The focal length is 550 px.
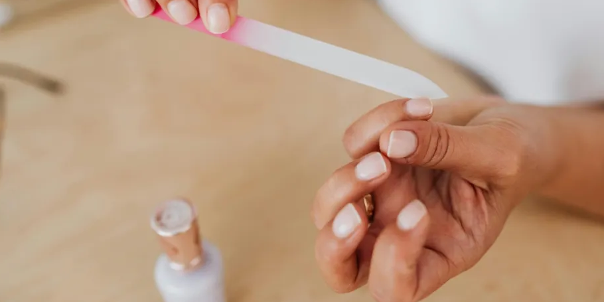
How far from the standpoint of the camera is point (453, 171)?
1.26 ft

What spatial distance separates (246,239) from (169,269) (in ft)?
0.28

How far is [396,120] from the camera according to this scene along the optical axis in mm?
348

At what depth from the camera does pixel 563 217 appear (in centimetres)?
48

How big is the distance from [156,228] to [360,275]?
0.14 m

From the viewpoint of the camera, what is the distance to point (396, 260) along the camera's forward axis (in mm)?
325

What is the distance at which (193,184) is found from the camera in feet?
1.65

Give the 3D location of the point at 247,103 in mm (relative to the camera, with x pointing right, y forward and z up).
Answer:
(-56, 576, 49)

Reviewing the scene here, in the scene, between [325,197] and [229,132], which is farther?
[229,132]

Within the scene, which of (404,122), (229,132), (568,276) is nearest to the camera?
(404,122)

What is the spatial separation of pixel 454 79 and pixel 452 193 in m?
0.20

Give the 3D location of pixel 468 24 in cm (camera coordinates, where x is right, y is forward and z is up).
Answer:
(18, 58, 13)

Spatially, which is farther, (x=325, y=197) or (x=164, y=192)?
(x=164, y=192)

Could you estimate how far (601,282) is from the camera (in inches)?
17.2

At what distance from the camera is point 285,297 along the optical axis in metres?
0.43

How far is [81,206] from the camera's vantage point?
19.2 inches

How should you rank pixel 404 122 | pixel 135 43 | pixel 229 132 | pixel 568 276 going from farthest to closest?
pixel 135 43, pixel 229 132, pixel 568 276, pixel 404 122

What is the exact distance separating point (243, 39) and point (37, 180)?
27 cm

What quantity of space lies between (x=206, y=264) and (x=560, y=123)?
12.6 inches

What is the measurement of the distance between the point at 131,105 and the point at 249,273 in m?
0.24

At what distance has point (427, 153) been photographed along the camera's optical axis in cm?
34

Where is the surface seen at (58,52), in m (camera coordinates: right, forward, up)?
(-0.28, 0.64, 0.11)

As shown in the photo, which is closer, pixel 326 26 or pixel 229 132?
pixel 229 132
